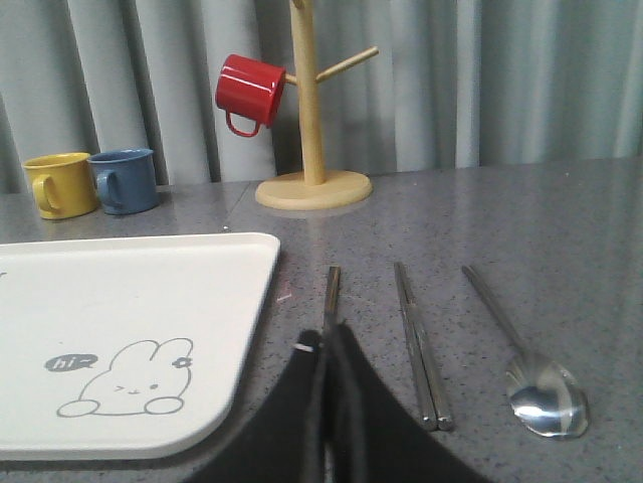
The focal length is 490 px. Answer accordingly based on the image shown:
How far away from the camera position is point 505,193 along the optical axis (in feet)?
1.88

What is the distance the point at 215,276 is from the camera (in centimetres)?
40.9

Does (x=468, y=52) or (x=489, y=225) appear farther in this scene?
(x=468, y=52)

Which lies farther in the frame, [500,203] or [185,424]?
[500,203]

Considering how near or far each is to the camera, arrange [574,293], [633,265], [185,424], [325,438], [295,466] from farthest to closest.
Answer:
[633,265] > [574,293] > [185,424] > [325,438] > [295,466]

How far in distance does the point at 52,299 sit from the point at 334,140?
430mm

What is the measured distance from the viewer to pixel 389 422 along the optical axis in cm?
7.5

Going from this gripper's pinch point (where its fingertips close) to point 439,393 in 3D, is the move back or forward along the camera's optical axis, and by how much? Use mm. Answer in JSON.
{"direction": "forward", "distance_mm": 140}

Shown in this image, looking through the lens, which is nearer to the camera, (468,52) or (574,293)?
(574,293)

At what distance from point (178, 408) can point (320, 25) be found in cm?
54.5

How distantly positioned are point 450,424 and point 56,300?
1.017ft

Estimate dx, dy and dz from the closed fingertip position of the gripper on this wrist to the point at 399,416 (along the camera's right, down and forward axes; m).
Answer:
(0.010, -0.003, -0.040)

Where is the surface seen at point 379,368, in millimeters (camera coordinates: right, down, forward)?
(35, 79, 281)

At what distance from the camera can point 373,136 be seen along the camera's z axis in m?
0.71

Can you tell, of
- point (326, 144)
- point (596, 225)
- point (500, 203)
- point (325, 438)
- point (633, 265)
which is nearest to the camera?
point (325, 438)

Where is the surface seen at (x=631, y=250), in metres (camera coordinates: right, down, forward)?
(0.254, 0.016, 0.405)

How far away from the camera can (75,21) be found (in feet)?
2.17

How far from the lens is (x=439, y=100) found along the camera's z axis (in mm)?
682

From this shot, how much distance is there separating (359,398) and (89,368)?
0.27 meters

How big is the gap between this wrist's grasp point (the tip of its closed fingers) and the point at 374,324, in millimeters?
213

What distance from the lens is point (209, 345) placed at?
1.024 feet

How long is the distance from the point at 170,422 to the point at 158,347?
7.4 cm

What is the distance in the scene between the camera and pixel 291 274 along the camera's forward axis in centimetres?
40.7

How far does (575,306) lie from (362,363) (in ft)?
0.94

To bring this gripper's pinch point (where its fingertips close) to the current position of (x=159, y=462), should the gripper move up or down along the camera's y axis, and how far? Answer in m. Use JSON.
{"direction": "down", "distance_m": 0.074}

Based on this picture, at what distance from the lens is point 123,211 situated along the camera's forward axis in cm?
60.5

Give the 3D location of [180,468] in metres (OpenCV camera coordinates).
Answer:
(-0.062, 0.107, 0.224)
